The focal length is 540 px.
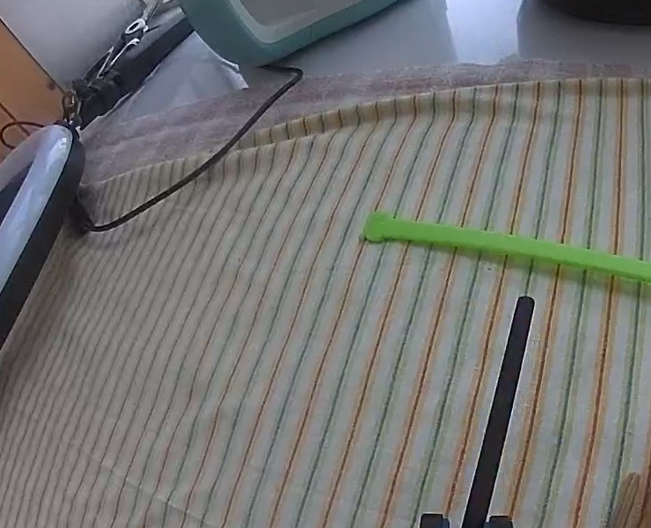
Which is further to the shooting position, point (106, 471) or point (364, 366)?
point (106, 471)

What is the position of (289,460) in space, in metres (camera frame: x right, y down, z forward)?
(-0.013, 0.064, 0.171)

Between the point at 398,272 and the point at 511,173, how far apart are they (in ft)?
0.202

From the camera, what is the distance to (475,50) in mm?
280

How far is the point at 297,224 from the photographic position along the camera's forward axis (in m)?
0.237

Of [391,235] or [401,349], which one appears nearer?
[401,349]

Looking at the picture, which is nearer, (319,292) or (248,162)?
(319,292)

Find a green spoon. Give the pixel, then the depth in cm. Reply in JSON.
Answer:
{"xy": [592, 264], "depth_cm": 16.3}

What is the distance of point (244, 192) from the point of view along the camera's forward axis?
268 mm

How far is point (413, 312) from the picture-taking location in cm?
18.5

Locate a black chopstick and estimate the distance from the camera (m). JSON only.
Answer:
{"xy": [496, 408], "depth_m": 0.143}

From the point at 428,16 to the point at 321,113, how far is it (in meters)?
0.120

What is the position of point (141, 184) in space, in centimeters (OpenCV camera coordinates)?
(-11.1, -5.1, 31.0)

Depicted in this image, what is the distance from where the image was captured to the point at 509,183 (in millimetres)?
203

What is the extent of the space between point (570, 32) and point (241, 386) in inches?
9.83

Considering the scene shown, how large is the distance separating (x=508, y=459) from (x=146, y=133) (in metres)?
0.335

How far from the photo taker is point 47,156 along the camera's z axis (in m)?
0.313

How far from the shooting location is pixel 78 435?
225 mm

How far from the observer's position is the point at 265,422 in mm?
184
